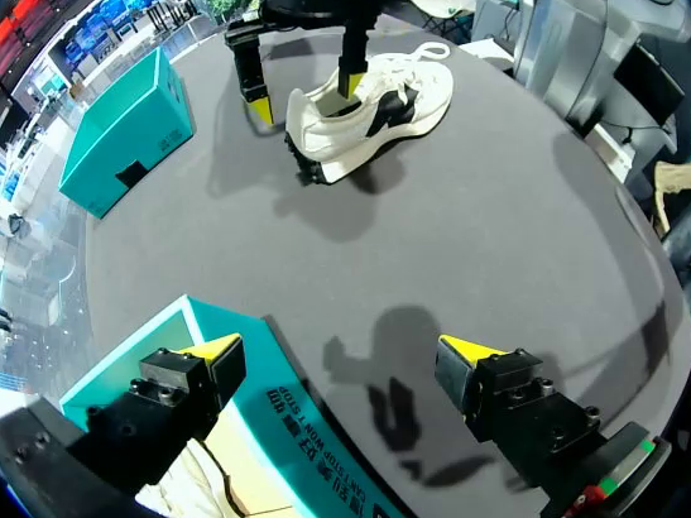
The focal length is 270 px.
**Question:** What's nearer the camera in this picture, pixel column 149, row 190 or pixel column 212, row 101?
a. pixel column 212, row 101
b. pixel column 149, row 190
**Answer:** b. pixel column 149, row 190

**Question:** What's farther from the viewpoint: pixel column 413, row 28 or pixel column 228, row 340?
a. pixel column 228, row 340
b. pixel column 413, row 28
**Answer:** b. pixel column 413, row 28

**Question:** I'm trying to tell which is farther from the camera, pixel column 449, row 465 or pixel column 212, row 89.
a. pixel column 449, row 465
b. pixel column 212, row 89
**Answer:** b. pixel column 212, row 89

**Question:** Are the camera and pixel column 302, row 276 separated by more than 20 cm?
a. Yes
b. No
**Answer:** a. Yes

